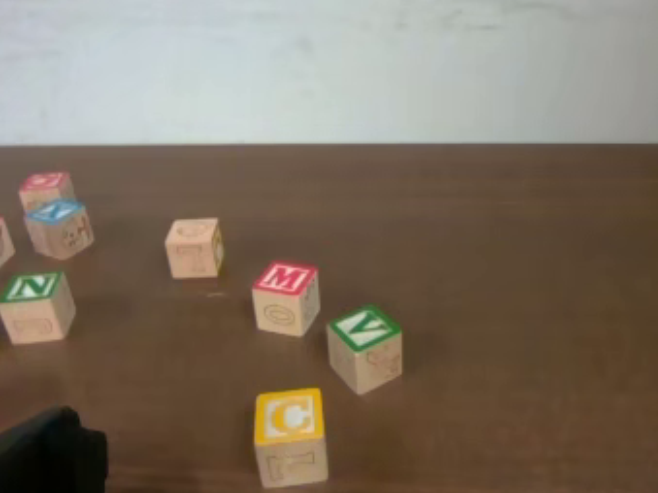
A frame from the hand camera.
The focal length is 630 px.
<question>The block at x=290, y=431 is how far from the camera?</question>
<answer>28.0 cm</answer>
<question>To pick up the wooden cube at x=286, y=297, how wide is it across?</question>
<answer>3.9 cm</answer>
<question>Grasp planning: width of the block at x=290, y=431?</question>
<answer>3.1 cm</answer>
<question>What is the depth value of the wooden cube at x=286, y=297?</question>
<answer>36.6 cm</answer>
